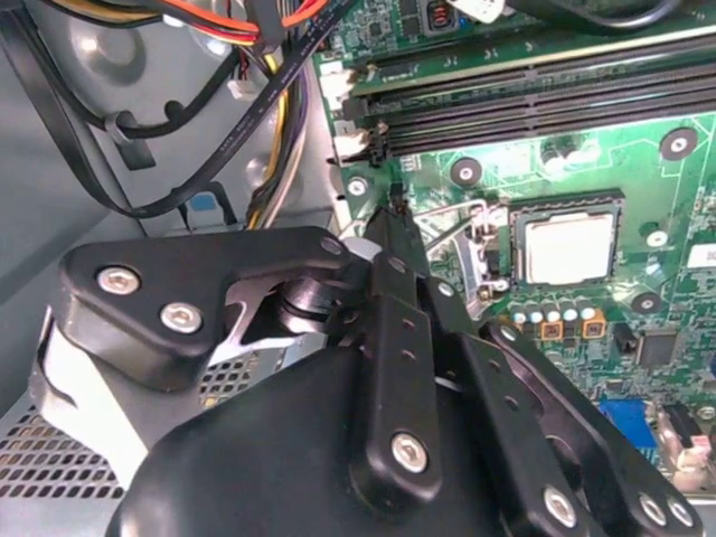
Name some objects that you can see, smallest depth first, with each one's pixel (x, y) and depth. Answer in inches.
- black flat cable: [47, 103]; 4.5 in
- black flat cable: [321, 26]; 5.3 in
- black RAM slot: [691, 47]; 5.3 in
- black RAM slot: [676, 81]; 5.5 in
- black RAM slot: [678, 105]; 5.7 in
- black RAM slot: [608, 95]; 5.7 in
- yellow wire: [283, 103]; 6.2 in
- green motherboard: [563, 181]; 6.7 in
- blue connector: [628, 416]; 9.0 in

